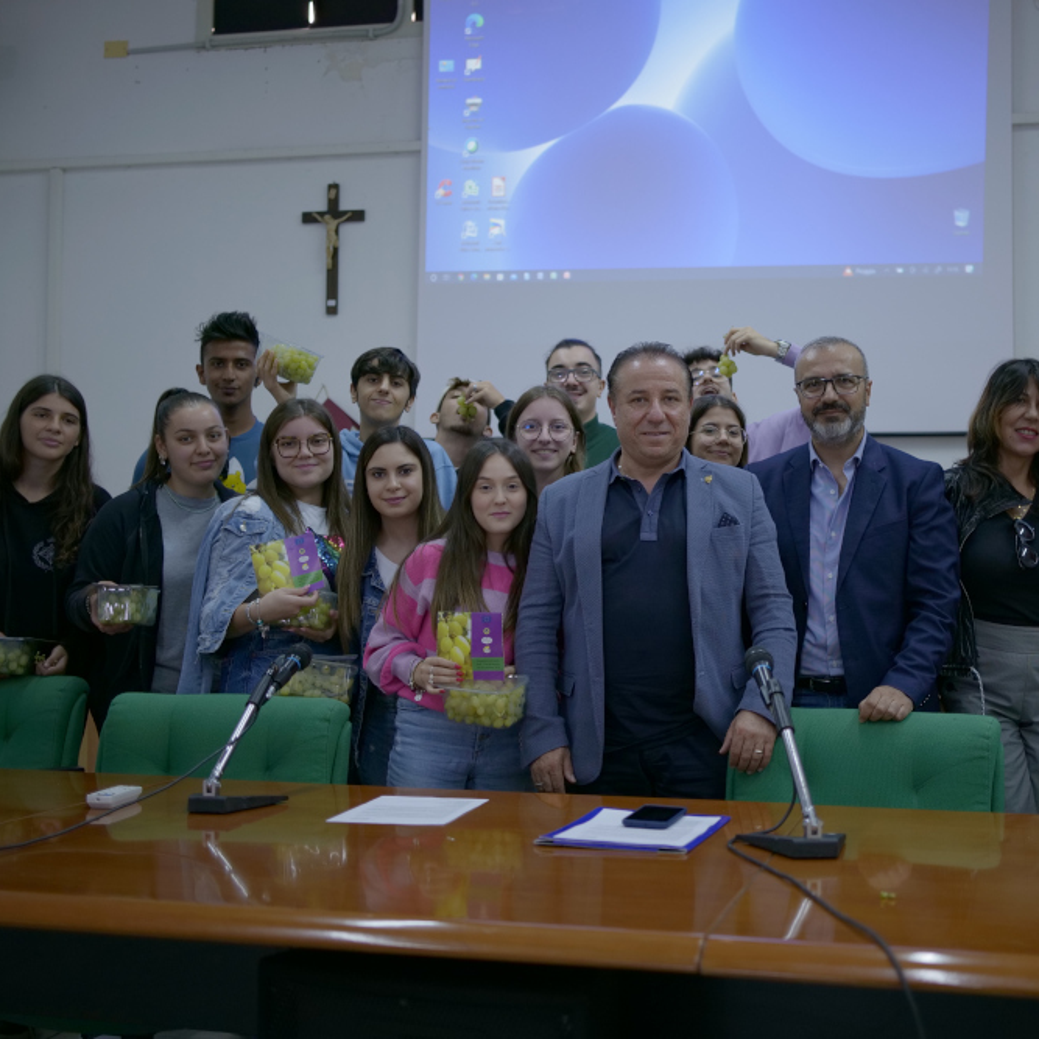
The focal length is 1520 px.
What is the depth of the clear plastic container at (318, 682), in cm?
338.8
